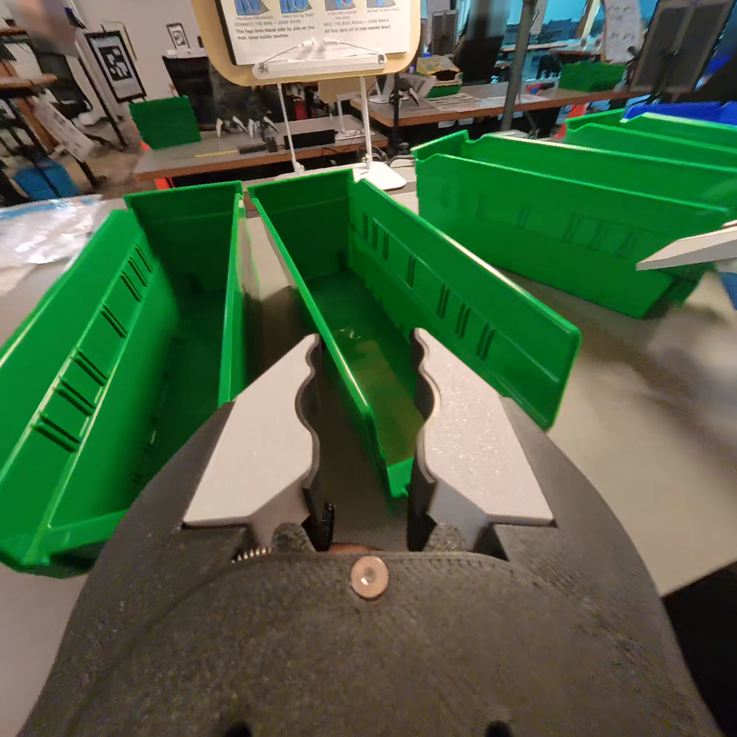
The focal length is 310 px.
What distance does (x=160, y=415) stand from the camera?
23.8cm

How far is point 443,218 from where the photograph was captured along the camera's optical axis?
0.372m

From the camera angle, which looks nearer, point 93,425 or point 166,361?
point 93,425

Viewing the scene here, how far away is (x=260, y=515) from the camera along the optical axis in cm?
6.4

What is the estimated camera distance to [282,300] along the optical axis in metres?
0.337

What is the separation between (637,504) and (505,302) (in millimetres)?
144

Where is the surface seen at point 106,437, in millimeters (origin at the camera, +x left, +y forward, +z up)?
(153, 180, -40)

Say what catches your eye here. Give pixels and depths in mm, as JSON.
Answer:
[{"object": "card stand", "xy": [320, 45], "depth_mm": 486}]

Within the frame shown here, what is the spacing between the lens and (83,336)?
0.184 meters

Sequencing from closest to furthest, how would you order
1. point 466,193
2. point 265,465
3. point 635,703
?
point 635,703 → point 265,465 → point 466,193

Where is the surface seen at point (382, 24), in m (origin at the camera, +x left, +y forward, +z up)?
(-0.022, 0.489, 0.544)

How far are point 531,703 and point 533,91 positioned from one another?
2695 millimetres

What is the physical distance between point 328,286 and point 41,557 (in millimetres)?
289

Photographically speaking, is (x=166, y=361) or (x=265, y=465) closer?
(x=265, y=465)

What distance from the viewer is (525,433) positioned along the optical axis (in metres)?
0.082

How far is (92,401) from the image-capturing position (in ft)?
0.586

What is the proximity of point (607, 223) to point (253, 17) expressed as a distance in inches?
22.34

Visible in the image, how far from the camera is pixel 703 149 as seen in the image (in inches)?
12.93
